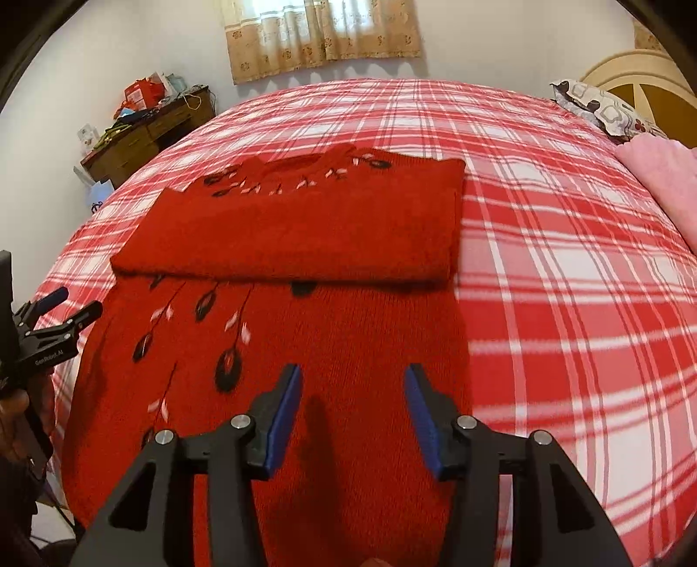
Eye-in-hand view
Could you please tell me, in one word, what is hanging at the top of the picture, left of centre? Curtains
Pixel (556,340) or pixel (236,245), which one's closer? Pixel (556,340) is closer.
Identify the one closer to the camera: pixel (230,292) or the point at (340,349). The point at (340,349) is nearer.
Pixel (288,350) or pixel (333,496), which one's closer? Looks like pixel (333,496).
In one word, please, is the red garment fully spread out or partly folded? Folded
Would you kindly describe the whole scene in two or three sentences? A red knitted garment with a dark leaf-like pattern lies on a bed with a red and white plaid cover, its upper part folded over. Black gripper jaws with blue pads reach in from the bottom, and another black gripper is visible at the left edge near a person's hand. Behind the bed are a patterned curtain over a window and a dark wooden piece of furniture with items on top, while a pink cloth item and a patterned pillow sit at the right by a cream and brown headboard.
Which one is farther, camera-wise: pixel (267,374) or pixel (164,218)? The more distant is pixel (164,218).
